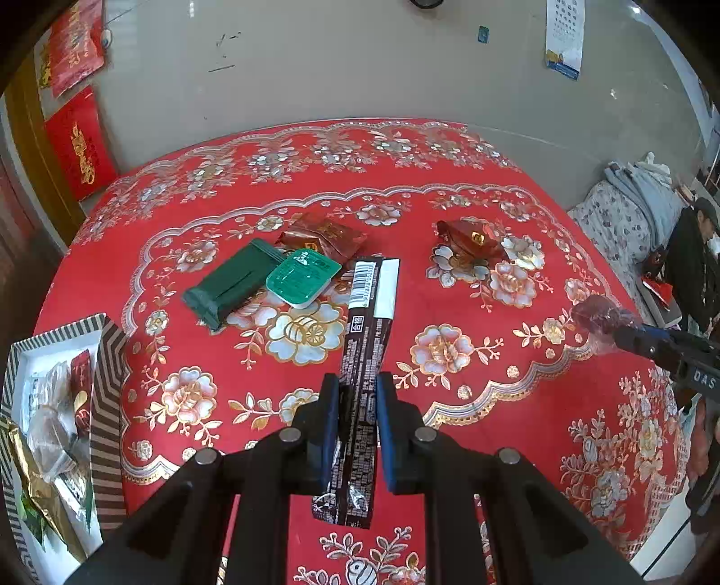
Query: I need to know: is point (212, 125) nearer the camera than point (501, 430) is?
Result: no
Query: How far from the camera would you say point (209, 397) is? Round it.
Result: 17 centimeters
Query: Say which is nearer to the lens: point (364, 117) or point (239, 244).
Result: point (239, 244)
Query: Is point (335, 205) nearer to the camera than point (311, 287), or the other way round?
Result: point (311, 287)
